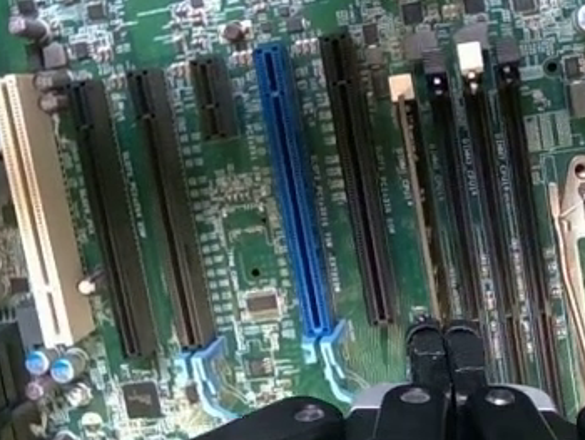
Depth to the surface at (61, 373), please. 233 mm
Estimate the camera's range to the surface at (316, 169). 209 mm
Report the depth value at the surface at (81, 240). 231 mm
